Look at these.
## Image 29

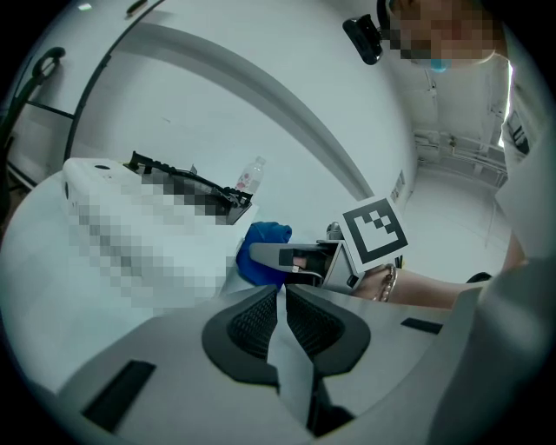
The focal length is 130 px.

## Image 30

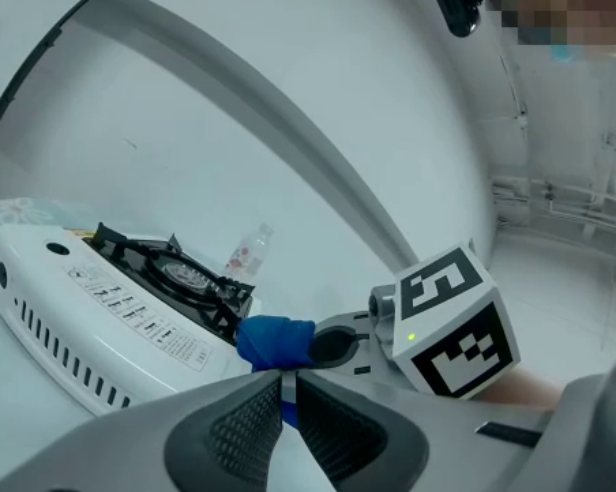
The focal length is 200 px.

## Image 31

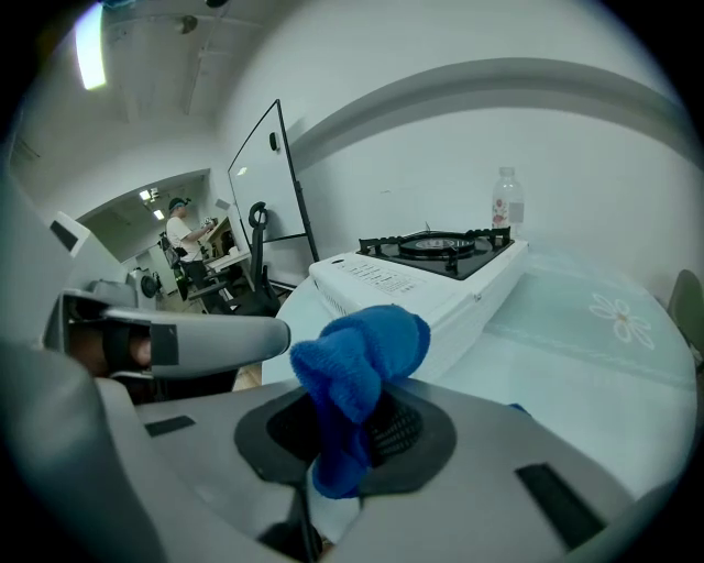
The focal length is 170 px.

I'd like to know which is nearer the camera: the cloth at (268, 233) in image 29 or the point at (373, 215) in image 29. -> the point at (373, 215) in image 29
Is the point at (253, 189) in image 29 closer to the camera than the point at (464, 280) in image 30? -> nope
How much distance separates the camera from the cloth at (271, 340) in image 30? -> about 15.9 cm
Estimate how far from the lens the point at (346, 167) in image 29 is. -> about 115.9 cm
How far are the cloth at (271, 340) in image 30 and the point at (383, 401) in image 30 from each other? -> about 11.4 cm
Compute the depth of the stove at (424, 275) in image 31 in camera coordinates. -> about 16.5 cm
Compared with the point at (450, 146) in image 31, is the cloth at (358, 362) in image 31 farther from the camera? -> nope
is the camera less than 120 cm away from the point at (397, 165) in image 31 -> yep
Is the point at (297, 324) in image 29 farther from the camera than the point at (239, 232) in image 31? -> nope
